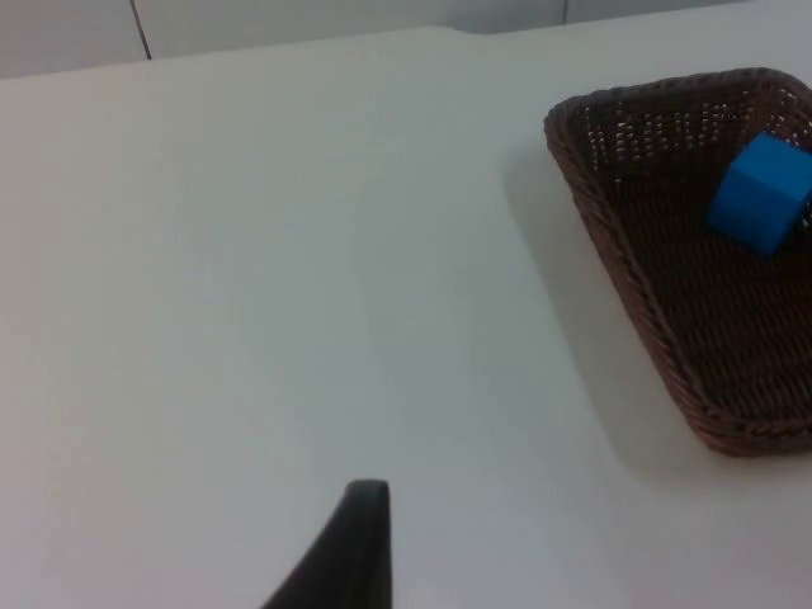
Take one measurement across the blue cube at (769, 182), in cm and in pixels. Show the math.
Physical size ≈ 7.0 cm
Edge pixels: (740, 241), (790, 143)
Size in the image = √((790 - 740)² + (241 - 143)²) = 110 px
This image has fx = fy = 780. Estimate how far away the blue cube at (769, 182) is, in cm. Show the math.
Depth = focal length · physical size / size in the image = 780 · 7.0 / 110 = 49.6 cm
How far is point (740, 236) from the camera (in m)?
0.528
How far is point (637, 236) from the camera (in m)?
0.541
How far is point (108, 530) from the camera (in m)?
0.417
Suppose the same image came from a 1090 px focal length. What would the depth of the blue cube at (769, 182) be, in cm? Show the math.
Depth = focal length · physical size / size in the image = 1090 · 7.0 / 110 = 69.4 cm
